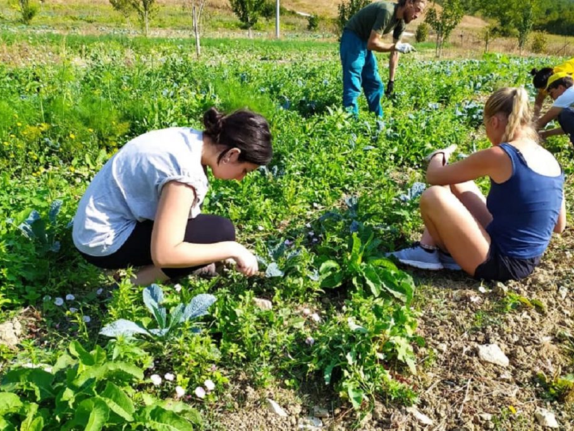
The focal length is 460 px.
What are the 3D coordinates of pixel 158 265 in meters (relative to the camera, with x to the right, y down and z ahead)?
(-0.66, 0.26, 2.36)

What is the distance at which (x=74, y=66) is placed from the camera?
738 cm

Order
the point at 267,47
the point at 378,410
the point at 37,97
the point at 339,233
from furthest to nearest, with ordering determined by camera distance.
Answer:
1. the point at 267,47
2. the point at 37,97
3. the point at 339,233
4. the point at 378,410

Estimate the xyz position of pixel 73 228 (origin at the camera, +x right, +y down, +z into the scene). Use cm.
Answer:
(-117, 7, 252)

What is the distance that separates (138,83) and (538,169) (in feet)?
16.4

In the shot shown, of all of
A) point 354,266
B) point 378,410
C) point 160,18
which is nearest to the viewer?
point 378,410

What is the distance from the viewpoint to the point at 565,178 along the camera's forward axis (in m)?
4.71

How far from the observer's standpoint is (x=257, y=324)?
8.18ft

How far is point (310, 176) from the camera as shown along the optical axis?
423 cm

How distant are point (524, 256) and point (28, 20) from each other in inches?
994

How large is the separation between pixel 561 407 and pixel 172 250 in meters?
2.04

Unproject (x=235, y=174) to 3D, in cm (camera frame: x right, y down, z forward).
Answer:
(-27, -21, 237)

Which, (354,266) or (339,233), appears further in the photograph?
(339,233)

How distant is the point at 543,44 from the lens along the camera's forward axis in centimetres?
3344

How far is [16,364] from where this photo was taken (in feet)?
7.09

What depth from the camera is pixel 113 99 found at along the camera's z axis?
5481 mm

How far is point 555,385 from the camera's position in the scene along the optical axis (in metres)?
2.26

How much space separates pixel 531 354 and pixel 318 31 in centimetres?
4751

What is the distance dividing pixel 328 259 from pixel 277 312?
536 mm

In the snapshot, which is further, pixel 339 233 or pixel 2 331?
pixel 339 233

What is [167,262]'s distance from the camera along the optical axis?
2.31m

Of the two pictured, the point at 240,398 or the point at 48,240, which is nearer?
the point at 240,398

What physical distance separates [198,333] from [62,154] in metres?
3.06
